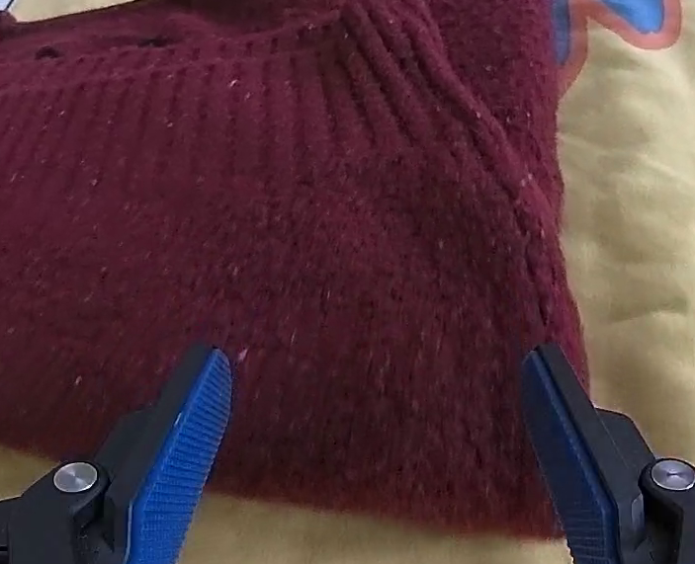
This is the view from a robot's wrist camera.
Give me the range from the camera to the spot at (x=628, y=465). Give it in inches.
approximately 3.2 in
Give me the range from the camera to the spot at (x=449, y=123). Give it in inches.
approximately 7.7 in
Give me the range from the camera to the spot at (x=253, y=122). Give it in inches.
approximately 8.6 in
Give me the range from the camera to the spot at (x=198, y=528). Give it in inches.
approximately 7.2 in
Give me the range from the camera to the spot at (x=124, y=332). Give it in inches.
approximately 7.0 in
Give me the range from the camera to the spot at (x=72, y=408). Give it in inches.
approximately 6.8 in
